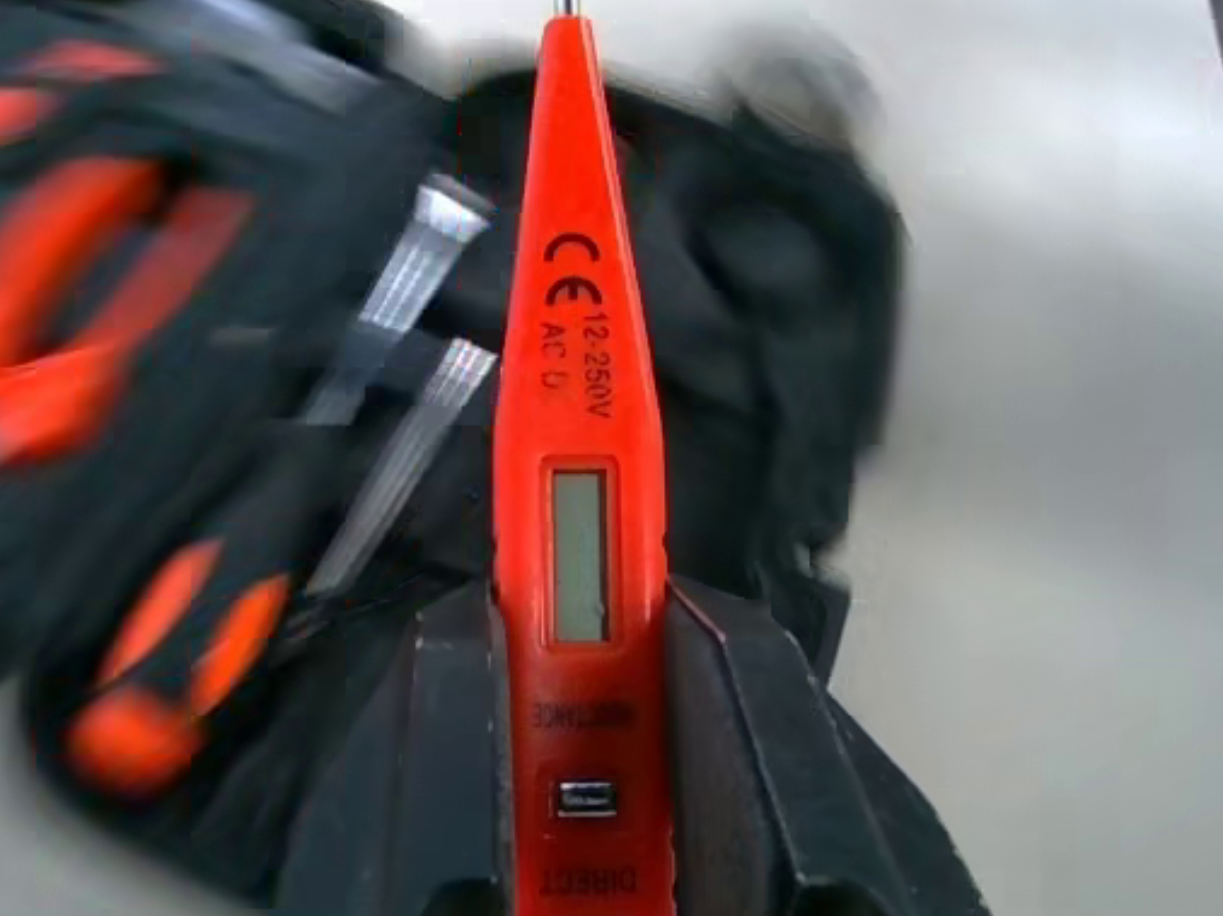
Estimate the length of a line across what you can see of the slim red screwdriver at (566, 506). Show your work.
Physical size: about 1.7 cm
Endpoints: (493, 509), (663, 504)
Size in the image = sqrt((663 - 493)^2 + (509 - 504)^2) = 170 px
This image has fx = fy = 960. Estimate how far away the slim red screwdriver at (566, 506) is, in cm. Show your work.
Distance from the camera = focal length * physical size / size in the image = 960 * 1.7 / 170 = 9.6 cm
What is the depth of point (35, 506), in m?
0.181
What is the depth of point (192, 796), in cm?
16.5
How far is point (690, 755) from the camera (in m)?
0.081
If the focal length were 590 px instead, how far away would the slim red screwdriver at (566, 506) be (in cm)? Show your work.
Distance from the camera = focal length * physical size / size in the image = 590 * 1.7 / 170 = 5.9 cm
